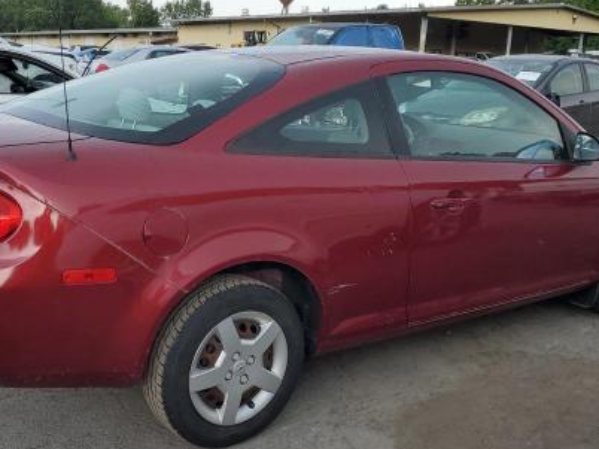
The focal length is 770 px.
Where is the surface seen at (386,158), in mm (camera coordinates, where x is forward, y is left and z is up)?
(3263, -368, 278)

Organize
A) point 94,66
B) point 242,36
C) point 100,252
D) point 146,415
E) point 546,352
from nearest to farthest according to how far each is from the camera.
point 100,252 → point 146,415 → point 546,352 → point 94,66 → point 242,36

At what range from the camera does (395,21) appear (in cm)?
4160

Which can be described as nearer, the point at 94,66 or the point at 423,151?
the point at 423,151

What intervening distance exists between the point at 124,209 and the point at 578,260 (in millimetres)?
2660

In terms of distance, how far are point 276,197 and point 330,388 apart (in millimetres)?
1113

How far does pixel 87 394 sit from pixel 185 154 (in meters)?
1.33

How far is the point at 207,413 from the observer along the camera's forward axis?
2.89 meters

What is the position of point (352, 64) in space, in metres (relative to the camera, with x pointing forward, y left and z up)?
(3.34, -0.23, 0.69)

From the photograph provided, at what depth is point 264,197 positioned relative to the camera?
286cm

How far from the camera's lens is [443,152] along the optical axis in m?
3.51

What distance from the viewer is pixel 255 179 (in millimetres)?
2855

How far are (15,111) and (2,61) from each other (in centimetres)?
387

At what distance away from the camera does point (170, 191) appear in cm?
265

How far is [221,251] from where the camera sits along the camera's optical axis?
274 centimetres

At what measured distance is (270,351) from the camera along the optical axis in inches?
120

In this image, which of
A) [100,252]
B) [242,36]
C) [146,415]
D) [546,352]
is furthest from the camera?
[242,36]

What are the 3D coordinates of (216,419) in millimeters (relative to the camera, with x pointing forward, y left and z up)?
(2921, 318, -749)

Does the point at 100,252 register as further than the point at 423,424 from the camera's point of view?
No

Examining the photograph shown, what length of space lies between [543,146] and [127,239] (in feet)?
7.75

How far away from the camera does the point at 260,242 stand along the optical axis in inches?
112

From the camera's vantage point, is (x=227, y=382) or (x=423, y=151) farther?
(x=423, y=151)

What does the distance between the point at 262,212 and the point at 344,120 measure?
2.05 ft
